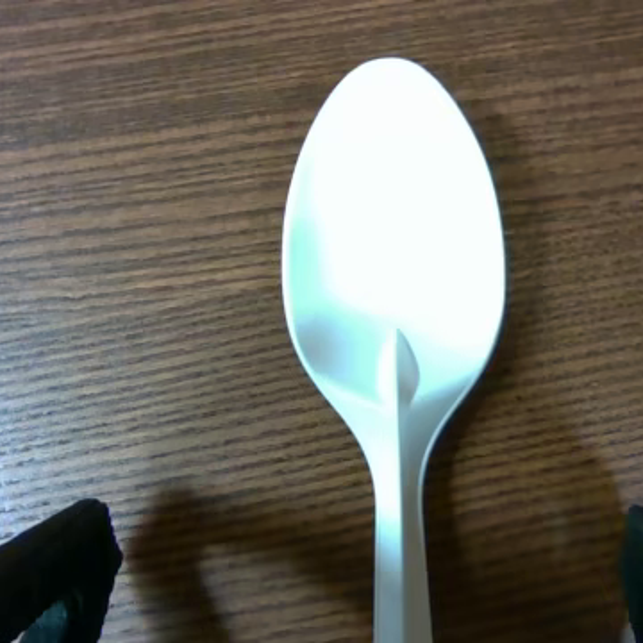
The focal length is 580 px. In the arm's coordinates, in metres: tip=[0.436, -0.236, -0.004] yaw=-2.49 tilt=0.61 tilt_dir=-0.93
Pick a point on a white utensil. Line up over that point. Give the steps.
White utensil: at (393, 225)
Spot straight below the gripper: (365, 532)
Offset right in the image ≈ 0.005 m
Offset up in the image ≈ 0.051 m
Image right, in the arm's axes = (cos(yaw), sin(yaw)) = (cos(-2.49), sin(-2.49)) = (-0.795, -0.606)
Image up, in the arm's axes = (-sin(yaw), cos(yaw)) = (0.606, -0.795)
Move = offset right * image right + offset up * image up = 0.005 * (-0.795, -0.606) + 0.051 * (0.606, -0.795) = (0.027, -0.044) m
Target = tip + move = (0.436, -0.236) + (0.027, -0.044) = (0.463, -0.280) m
Distance to move = sqrt(0.027^2 + (-0.044)^2) = 0.052 m
Lined up already (within 0.02 m)? 0.052 >= 0.02, so no
